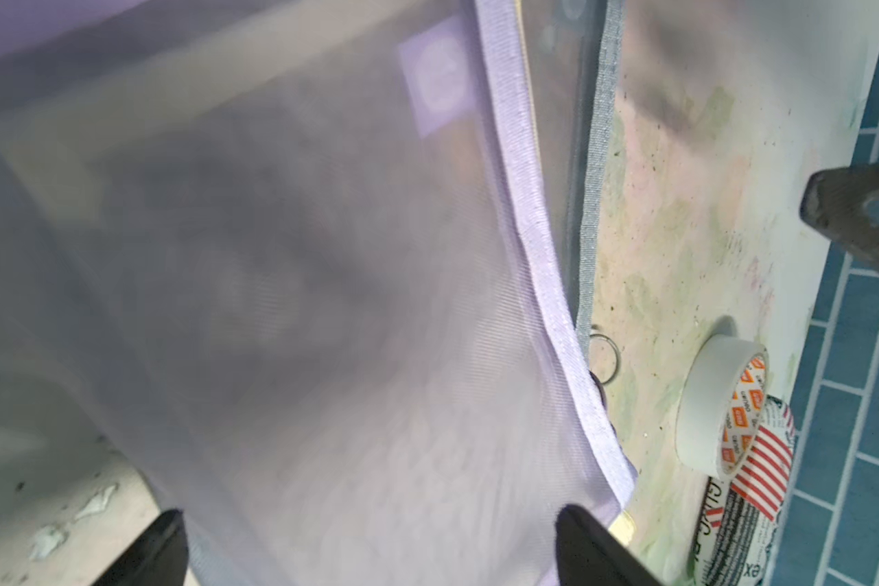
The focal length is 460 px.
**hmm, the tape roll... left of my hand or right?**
right

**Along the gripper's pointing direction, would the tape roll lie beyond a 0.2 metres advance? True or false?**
false

